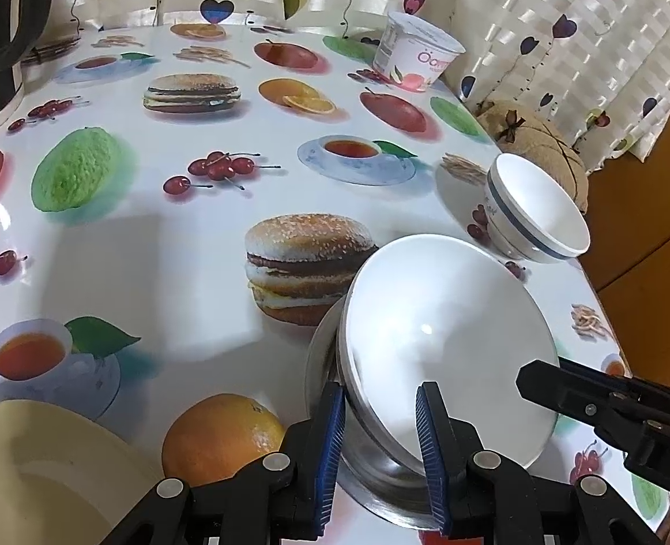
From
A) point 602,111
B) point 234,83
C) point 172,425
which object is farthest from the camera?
point 602,111

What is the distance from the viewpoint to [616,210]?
0.78 meters

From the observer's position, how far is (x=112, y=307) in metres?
0.17

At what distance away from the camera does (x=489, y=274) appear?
170 mm

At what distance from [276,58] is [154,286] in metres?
0.33

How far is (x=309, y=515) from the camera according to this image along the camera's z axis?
0.208 ft

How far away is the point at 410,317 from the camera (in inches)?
6.75

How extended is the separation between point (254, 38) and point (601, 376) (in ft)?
1.68

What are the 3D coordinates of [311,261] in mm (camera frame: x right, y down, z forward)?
(-15, -7, 224)

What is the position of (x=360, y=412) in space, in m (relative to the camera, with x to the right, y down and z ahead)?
(0.008, 0.046, 0.111)

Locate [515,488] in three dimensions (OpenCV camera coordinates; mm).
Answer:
(38, 47, 59)

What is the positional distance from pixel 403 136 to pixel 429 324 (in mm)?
245

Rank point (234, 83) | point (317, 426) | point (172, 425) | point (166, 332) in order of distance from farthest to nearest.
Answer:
point (234, 83) → point (166, 332) → point (172, 425) → point (317, 426)

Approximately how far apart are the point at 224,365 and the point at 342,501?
0.298ft

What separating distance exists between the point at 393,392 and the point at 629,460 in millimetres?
109

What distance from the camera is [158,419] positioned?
0.14 metres

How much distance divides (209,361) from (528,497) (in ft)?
0.51

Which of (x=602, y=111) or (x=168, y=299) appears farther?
(x=602, y=111)

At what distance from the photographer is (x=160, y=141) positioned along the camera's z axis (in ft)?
0.79

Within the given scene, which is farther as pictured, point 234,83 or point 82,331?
point 234,83

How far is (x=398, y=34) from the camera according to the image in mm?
371

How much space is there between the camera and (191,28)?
1.222ft
